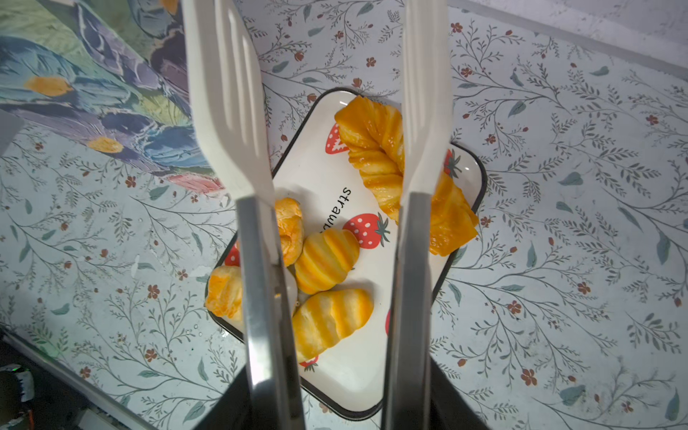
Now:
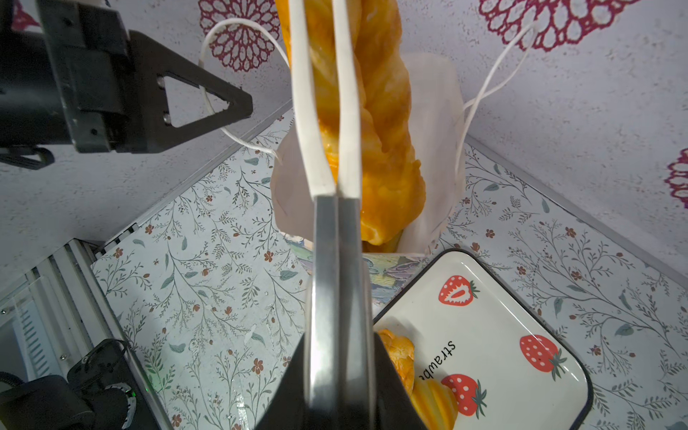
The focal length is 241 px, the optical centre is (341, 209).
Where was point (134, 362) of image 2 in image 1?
[19, 342]
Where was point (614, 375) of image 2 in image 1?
[509, 155]
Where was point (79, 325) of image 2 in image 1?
out of view
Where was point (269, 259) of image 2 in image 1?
[132, 185]
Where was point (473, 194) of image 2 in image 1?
[346, 24]
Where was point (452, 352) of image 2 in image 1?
[348, 197]
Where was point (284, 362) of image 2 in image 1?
[180, 276]
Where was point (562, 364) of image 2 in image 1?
[458, 165]
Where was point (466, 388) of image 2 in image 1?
[367, 225]
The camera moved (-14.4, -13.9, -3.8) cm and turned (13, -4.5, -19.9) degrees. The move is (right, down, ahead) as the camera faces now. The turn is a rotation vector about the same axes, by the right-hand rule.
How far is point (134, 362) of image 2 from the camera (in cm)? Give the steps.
Match in image 1: (19, 342)
Lens distortion: small, but non-square pixels can throw off triangulation
Depth: about 38.3 cm
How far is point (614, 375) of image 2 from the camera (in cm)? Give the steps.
Match in image 1: (509, 155)
Lens distortion: small, but non-square pixels can throw off triangulation
Depth: about 35.7 cm
